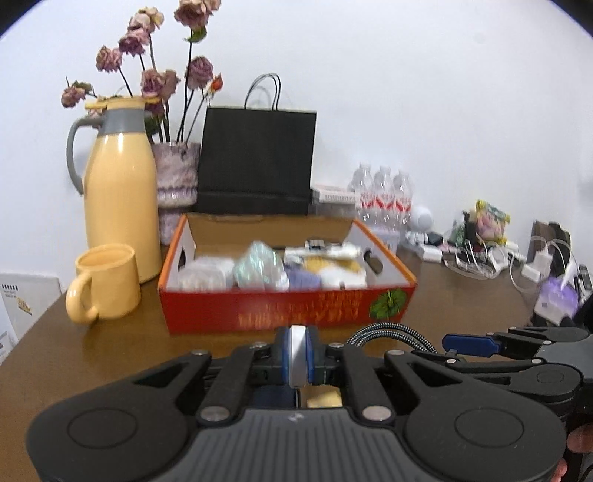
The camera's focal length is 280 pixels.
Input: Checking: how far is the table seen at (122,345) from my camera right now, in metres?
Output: The table seen at (122,345) sits about 0.271 metres away.
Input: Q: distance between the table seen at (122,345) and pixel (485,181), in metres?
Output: The distance is about 1.100 metres.
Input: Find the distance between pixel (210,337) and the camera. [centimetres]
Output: I'd estimate 31.3 centimetres.
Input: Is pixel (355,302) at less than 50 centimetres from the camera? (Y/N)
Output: Y
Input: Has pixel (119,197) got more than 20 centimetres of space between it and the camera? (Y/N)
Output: Y
